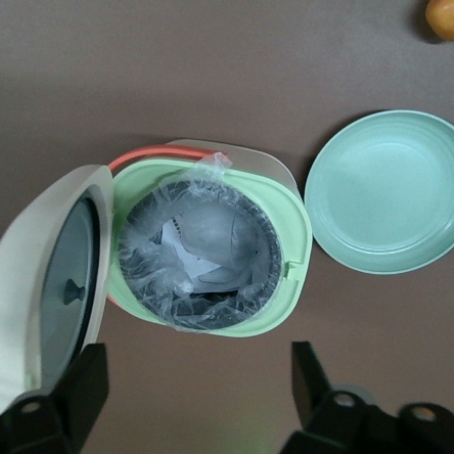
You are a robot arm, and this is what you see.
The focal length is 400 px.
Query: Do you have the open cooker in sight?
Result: yes
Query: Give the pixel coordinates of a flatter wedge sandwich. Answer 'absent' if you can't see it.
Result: absent
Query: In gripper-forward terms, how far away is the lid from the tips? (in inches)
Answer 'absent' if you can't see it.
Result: 1.5 inches
